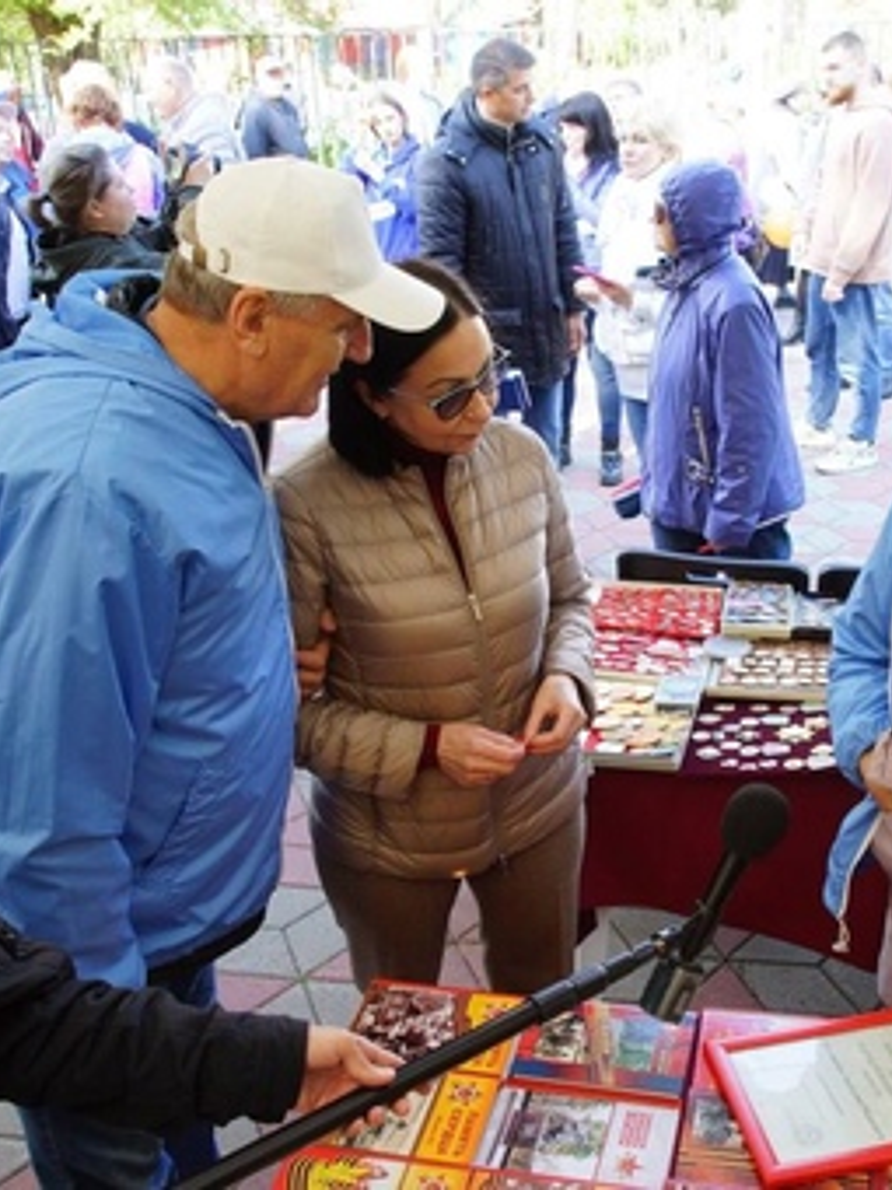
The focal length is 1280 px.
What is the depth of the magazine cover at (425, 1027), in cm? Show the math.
Edges: (355, 1014), (515, 1043)
True size parallel to the image plane ≈ 23.5 cm
Apparent size = √((515 − 355)² + (1043 − 1014)²) = 163 px
Distance from the camera = focal length × true size / apparent size = 1280 × 23.5 / 163 = 184.5 cm
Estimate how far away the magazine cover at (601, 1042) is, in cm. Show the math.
Edges: (518, 1038), (691, 1060)
True size parallel to the image plane ≈ 24.0 cm
Apparent size = √((691 − 518)² + (1060 − 1038)²) = 174 px
Distance from the camera = focal length × true size / apparent size = 1280 × 24.0 / 174 = 176.6 cm
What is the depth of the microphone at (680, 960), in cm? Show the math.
Edges: (773, 786), (656, 1018)
True size parallel to the image plane ≈ 26.5 cm
Apparent size = √((773 − 656)² + (1018 − 786)²) = 260 px
Distance from the camera = focal length × true size / apparent size = 1280 × 26.5 / 260 = 130.5 cm
